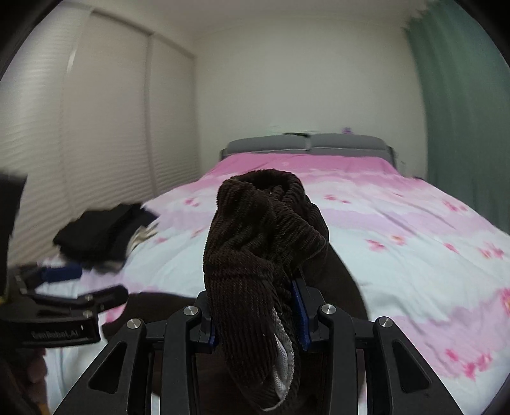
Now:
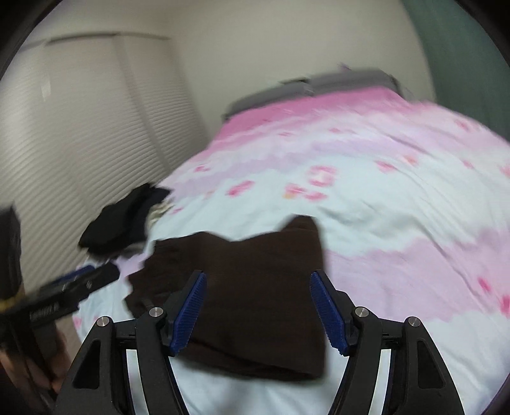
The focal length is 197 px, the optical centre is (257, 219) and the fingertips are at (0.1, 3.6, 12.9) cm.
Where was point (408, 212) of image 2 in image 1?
[390, 292]
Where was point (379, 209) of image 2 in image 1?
[363, 286]
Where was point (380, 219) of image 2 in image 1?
[363, 295]
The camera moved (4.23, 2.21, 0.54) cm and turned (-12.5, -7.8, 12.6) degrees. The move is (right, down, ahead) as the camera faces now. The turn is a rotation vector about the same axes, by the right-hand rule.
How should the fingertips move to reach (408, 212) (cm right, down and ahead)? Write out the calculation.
Same point in image 1: (390, 292)
Lens distortion: too large to triangulate
Depth ≈ 24.4 cm
Right of the camera ≈ 23.9 cm
Down from the camera ≈ -1.1 cm
From the fingertips = (right, down, depth) - fingertips = (23.9, -1.1, 24.4) - (0.1, 3.6, 12.9) = (23.8, -4.7, 11.5) cm
Between the fingers? no
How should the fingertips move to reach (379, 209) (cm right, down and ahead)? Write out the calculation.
Same point in image 1: (363, 286)
Lens distortion: too large to triangulate
Depth ≈ 27.2 cm
Right of the camera ≈ 19.6 cm
Down from the camera ≈ -1.5 cm
From the fingertips = (right, down, depth) - fingertips = (19.6, -1.5, 27.2) - (0.1, 3.6, 12.9) = (19.5, -5.1, 14.3) cm
Between the fingers? no
